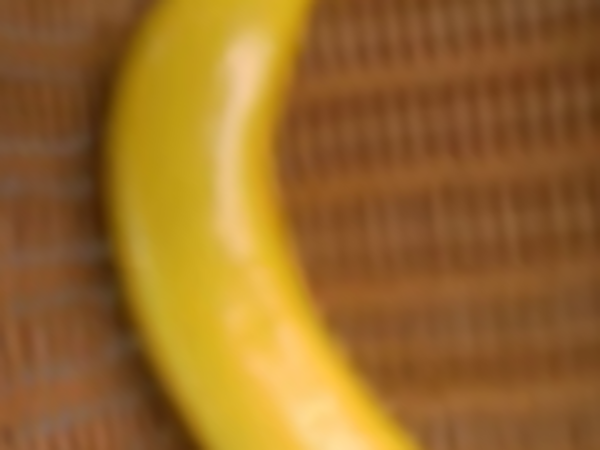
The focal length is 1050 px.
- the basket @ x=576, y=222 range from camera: 23.3 cm
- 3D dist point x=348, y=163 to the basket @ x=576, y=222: 5.4 cm
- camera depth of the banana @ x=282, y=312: 21.3 cm
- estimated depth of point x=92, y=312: 22.6 cm
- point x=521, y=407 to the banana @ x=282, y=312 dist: 6.2 cm
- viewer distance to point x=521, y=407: 23.3 cm
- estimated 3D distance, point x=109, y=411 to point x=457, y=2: 12.0 cm
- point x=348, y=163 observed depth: 24.7 cm
